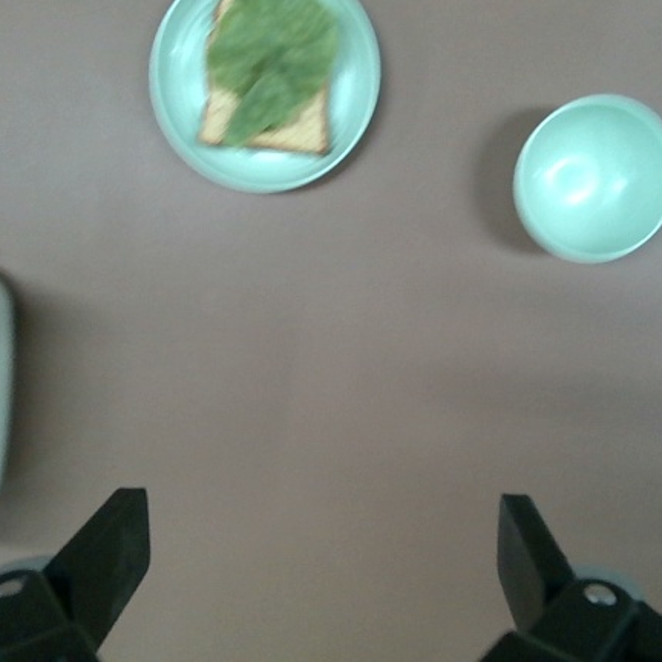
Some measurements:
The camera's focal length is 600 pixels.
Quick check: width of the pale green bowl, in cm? 14.1
